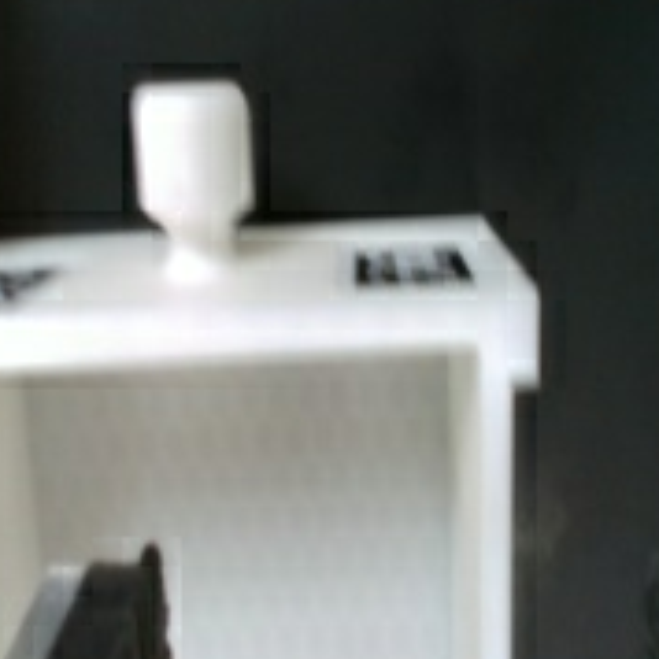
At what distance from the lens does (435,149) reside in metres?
0.127

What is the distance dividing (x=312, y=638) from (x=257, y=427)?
3.4 cm

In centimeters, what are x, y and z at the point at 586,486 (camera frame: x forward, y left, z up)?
(13.9, -6.2, -2.1)

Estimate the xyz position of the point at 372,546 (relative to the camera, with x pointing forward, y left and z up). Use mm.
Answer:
(145, -11, -30)

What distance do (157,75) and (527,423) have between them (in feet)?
0.313

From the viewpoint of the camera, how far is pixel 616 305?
0.131 m

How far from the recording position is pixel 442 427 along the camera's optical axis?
0.454ft

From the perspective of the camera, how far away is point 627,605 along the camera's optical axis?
0.144 m

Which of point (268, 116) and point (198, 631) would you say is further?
point (198, 631)

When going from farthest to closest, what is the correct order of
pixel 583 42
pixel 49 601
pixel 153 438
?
pixel 153 438 → pixel 583 42 → pixel 49 601

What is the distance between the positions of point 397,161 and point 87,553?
0.094 m

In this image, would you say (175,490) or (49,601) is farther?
(175,490)

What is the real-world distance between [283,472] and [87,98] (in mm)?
65

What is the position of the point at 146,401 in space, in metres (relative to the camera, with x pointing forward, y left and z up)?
(0.142, 0.043, -0.010)

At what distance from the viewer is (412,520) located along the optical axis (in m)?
0.143

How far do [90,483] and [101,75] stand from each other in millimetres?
55

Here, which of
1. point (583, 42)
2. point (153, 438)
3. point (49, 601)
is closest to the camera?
point (49, 601)

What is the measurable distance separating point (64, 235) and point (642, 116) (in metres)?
0.129

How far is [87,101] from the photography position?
13.1 cm

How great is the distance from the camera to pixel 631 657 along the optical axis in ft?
0.480

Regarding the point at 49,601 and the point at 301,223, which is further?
the point at 301,223

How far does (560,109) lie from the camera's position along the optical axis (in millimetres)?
124

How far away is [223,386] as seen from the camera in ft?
0.459
